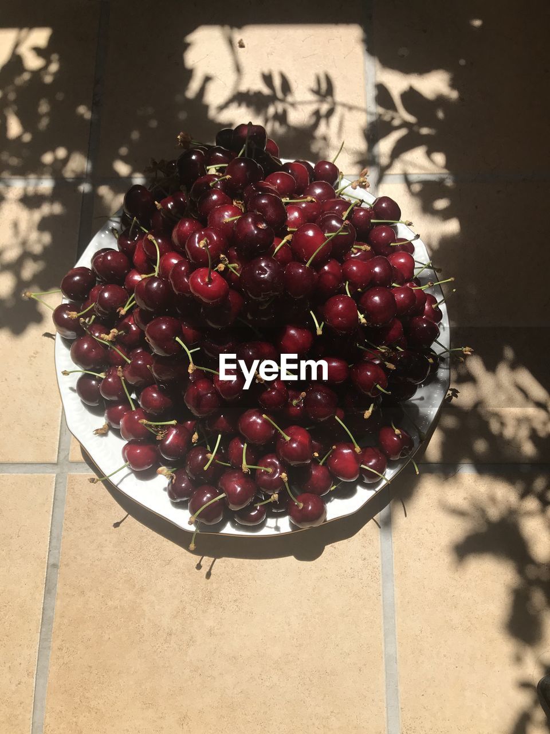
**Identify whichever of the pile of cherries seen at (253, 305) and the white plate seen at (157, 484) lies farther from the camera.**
white plate

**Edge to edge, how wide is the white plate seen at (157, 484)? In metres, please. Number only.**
0.256

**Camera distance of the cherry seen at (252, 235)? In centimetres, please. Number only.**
49.9

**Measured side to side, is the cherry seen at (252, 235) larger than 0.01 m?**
yep

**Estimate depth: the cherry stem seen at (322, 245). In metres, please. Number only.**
0.516

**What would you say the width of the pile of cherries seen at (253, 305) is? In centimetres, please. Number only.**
26.6

